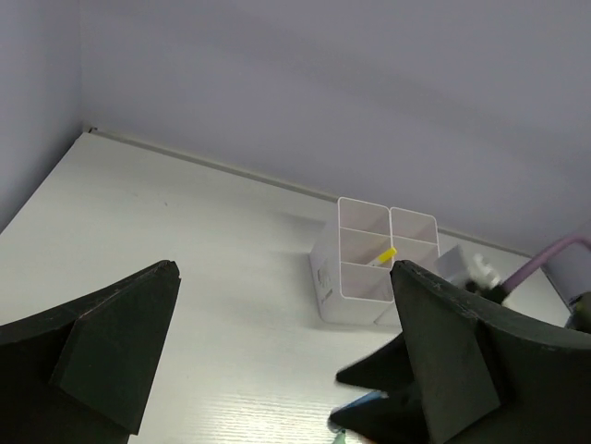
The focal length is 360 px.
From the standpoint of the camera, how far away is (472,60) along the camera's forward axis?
632mm

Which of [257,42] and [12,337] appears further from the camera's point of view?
[257,42]

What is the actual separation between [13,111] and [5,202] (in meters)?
0.126

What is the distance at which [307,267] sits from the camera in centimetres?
62.8

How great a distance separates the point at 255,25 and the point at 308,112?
0.178 meters

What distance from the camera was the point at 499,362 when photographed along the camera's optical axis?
0.237 feet

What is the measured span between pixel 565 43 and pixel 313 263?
0.575 meters

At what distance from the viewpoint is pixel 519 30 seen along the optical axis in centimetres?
60.1

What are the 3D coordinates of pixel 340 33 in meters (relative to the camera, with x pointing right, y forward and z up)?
(0.070, 0.600, 0.323)

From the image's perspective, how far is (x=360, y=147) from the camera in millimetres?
749

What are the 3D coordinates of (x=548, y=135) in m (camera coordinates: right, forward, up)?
(0.517, 0.737, 0.188)

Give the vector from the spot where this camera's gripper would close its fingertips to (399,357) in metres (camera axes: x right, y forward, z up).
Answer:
(0.095, 0.168, -0.099)

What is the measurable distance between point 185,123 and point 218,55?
0.152 metres

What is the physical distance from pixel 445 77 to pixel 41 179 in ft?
2.359

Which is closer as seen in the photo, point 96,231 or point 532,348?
point 532,348

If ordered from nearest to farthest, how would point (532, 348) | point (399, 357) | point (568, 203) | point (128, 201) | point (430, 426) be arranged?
1. point (532, 348)
2. point (430, 426)
3. point (399, 357)
4. point (128, 201)
5. point (568, 203)

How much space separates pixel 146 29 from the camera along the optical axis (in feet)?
1.932

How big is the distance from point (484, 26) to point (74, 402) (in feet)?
2.398

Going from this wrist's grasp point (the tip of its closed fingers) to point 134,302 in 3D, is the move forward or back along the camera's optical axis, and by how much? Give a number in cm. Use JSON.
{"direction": "back", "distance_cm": 3.7}

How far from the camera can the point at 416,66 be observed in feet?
2.092

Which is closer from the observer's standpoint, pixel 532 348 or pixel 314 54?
pixel 532 348

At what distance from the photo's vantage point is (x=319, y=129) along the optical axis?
0.717 metres

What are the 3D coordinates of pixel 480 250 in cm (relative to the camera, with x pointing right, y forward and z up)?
(44.9, 88.4, -5.7)

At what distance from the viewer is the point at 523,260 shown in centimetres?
92.2

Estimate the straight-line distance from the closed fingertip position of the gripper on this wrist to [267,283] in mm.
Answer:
430

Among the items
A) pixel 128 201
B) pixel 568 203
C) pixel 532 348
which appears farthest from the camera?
pixel 568 203

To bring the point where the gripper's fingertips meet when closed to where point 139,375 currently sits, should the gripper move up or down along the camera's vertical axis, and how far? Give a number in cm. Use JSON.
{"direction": "down", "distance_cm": 3.2}
